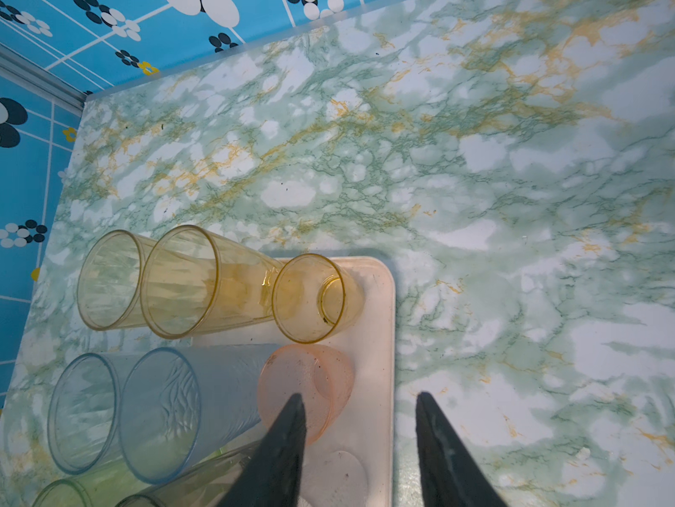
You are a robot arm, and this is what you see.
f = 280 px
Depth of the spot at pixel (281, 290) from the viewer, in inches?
I'd say 10.8 inches.
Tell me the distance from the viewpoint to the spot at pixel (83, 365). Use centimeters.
It's 26.5 centimeters away.
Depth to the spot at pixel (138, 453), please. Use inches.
Looks like 8.8 inches.
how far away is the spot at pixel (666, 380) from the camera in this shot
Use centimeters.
Its depth is about 20.1 centimeters.
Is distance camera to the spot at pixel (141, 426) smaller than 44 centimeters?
Yes.
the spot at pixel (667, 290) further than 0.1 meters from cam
Yes.
